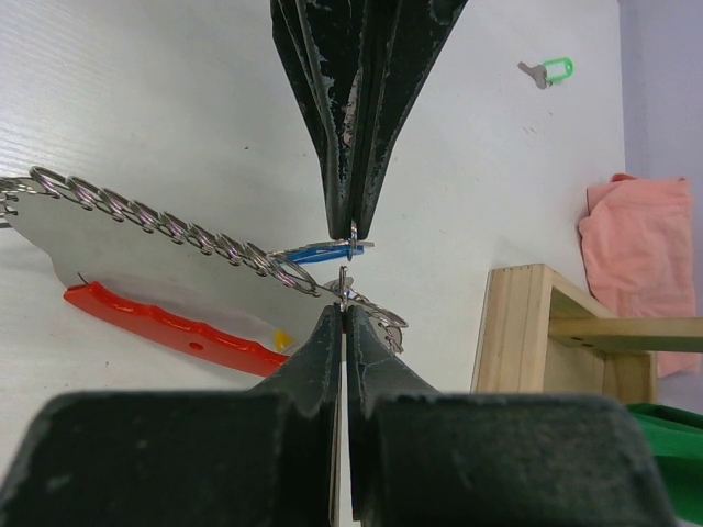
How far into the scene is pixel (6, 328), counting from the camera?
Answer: Somewhere near 17.2 centimetres.
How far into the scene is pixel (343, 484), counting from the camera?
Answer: Somewhere near 7.5 centimetres.
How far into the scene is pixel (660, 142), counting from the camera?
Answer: Somewhere near 58.7 centimetres.
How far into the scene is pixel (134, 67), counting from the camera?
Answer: Somewhere near 21.3 centimetres.
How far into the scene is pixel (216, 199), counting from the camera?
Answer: Somewhere near 23.2 centimetres.
